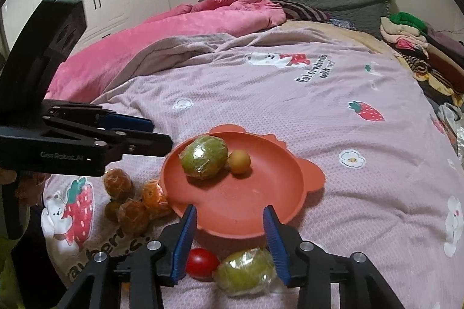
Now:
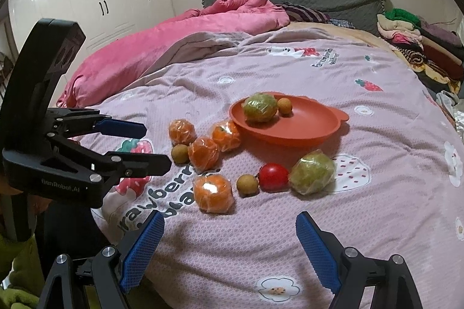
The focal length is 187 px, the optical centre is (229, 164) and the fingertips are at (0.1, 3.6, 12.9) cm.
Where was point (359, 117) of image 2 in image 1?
[343, 171]
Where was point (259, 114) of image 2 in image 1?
[196, 172]
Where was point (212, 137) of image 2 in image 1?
[141, 201]
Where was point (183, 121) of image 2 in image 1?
[117, 174]
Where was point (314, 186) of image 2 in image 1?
[241, 292]
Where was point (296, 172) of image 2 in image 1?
[220, 275]
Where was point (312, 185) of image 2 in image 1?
[239, 292]
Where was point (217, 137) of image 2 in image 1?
[145, 201]
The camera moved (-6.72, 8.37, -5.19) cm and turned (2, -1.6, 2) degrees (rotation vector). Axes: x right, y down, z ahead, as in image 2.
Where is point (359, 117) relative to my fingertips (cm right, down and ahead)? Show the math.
Match in image 1: (343, 171)
Lens distortion: too large to triangulate
Estimated depth ≈ 23.2 cm
Right of the camera ≈ 20.3 cm
Down from the camera ≈ -7.4 cm
Offset = (right, down, depth) − fingertips = (20.3, -7.4, 23.2) − (0.1, 3.6, 12.9) = (20.2, -11.0, 10.3) cm
Is that point where the fingertips would close? no
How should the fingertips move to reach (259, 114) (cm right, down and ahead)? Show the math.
Match in image 1: (196, 172)
Lens distortion: small
Corrected for the turn = (196, 172) rotated by (-2, 1.6, -2) degrees = (202, 180)
Shift in y = 180 − 114 = 66 px
Pixels from centre = 180 − 164 = 16 px
Depth = (focal length × move down − pixels from centre × move ahead) ÷ shift = (187 × 8.37 − 16 × (-5.19)) ÷ 66 = (1565.19 − (-83.04)) ÷ 66 = 1648.23 ÷ 66 = 25.0 cm
Right of the camera ≈ 4.1 cm
Down from the camera ≈ -7.0 cm
Offset = (right, down, depth) − fingertips = (4.1, -7.0, 25.0) − (0.1, 3.6, 12.9) = (4.0, -10.6, 12.1) cm
Is that point where the fingertips would close? no
